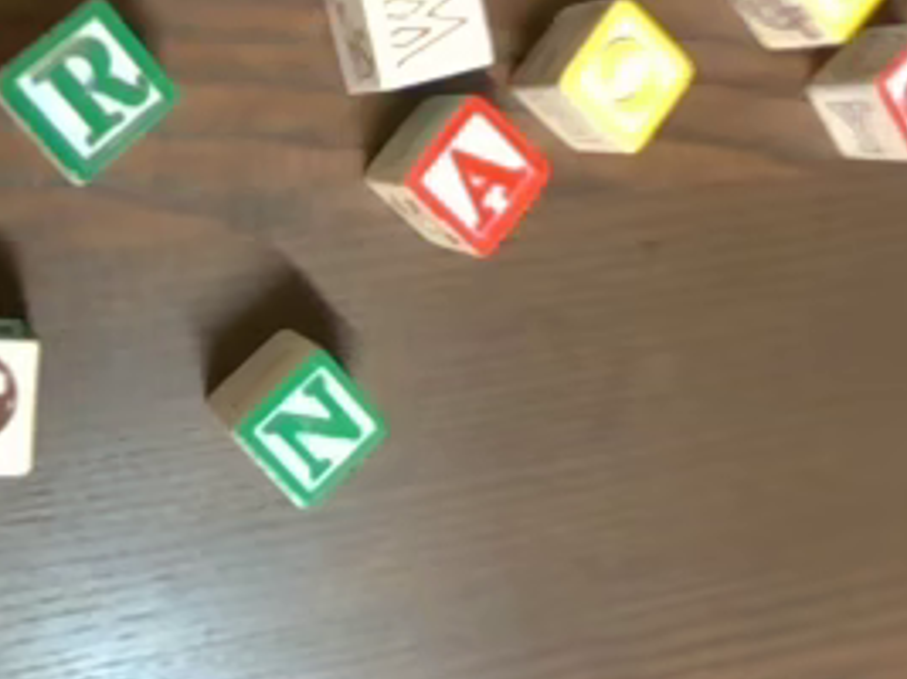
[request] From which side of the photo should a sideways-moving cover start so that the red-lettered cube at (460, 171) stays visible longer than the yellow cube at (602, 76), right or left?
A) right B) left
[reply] A) right
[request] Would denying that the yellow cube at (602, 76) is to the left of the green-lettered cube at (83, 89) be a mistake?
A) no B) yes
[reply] A) no
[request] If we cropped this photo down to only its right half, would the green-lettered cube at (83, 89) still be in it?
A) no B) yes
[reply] A) no
